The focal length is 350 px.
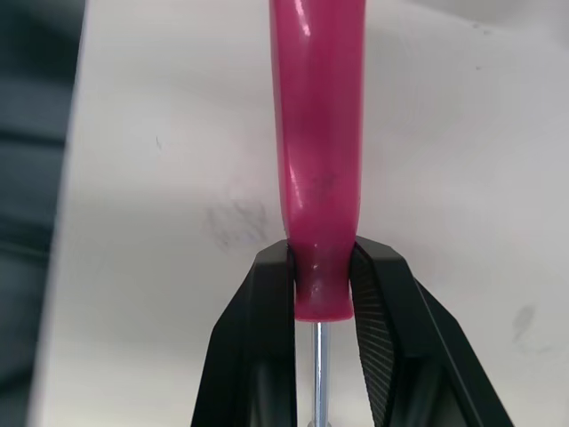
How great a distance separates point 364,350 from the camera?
80 millimetres

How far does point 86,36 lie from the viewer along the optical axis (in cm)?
12.2

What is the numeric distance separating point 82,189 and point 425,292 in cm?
12.4

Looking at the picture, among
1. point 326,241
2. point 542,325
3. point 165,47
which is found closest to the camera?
point 326,241

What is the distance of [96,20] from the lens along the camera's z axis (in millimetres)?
121

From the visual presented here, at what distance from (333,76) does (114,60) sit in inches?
3.47

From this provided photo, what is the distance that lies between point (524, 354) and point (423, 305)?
0.395 ft

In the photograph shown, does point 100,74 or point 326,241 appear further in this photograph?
point 100,74

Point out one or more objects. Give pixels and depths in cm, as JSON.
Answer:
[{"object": "pink-handled screwdriver", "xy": [315, 160], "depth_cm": 8.1}]

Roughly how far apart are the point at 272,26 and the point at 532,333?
0.516ft

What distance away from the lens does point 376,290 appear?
0.228 feet

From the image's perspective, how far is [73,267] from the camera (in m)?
0.136

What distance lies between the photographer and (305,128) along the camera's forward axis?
7.9cm

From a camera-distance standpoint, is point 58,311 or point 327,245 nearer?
point 327,245

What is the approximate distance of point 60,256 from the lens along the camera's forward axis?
0.444 ft

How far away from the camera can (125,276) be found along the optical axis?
0.136 meters

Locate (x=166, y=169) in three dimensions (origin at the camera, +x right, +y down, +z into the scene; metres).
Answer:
(-0.044, -0.017, 0.130)

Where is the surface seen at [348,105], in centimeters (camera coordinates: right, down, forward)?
(1.4, -2.5, 7.9)
